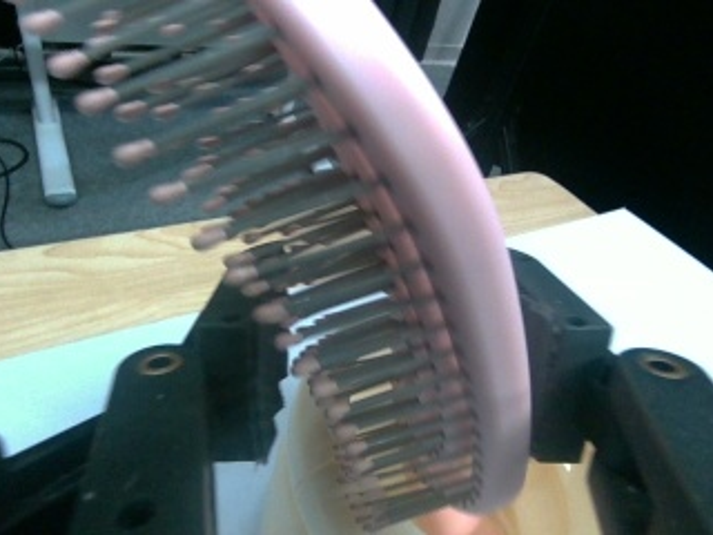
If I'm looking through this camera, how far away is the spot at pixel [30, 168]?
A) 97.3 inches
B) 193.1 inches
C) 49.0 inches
C
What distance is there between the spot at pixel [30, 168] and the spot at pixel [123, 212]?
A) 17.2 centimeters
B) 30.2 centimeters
B
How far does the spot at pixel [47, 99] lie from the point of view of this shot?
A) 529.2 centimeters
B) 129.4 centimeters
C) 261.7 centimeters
B
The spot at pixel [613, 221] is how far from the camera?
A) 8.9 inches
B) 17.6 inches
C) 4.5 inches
B
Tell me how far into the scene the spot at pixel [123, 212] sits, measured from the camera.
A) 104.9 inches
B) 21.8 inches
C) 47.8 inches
C
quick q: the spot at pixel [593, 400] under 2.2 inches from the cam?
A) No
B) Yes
A
